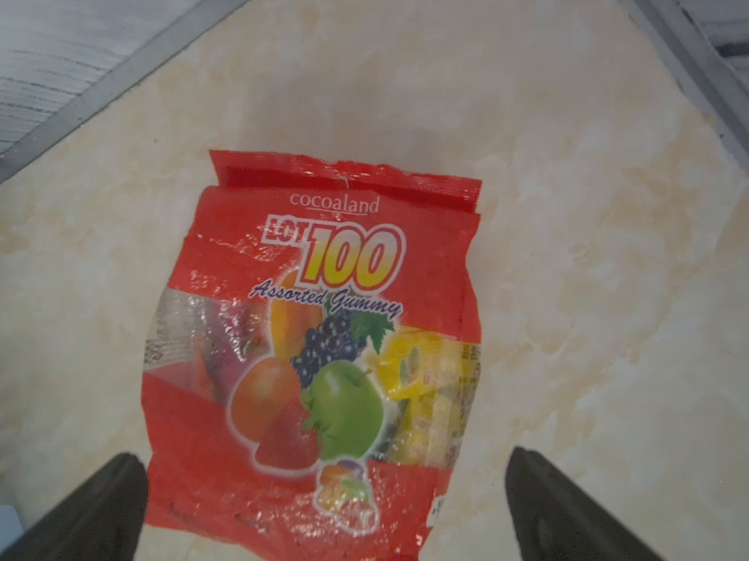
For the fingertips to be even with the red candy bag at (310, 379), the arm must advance 6cm.
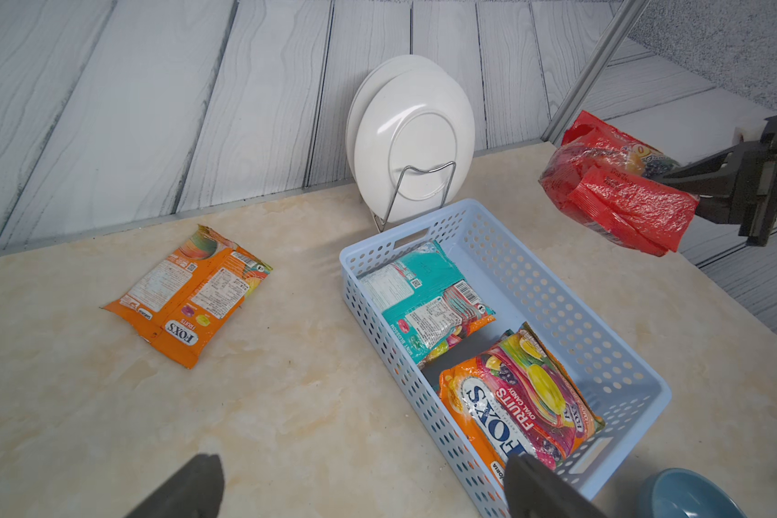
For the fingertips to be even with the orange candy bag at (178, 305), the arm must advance 27cm.
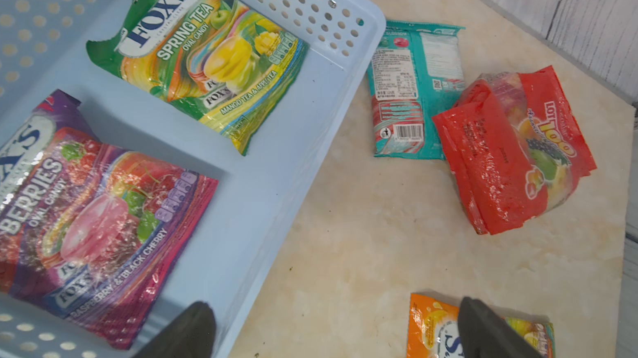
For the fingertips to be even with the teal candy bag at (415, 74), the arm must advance 25cm.
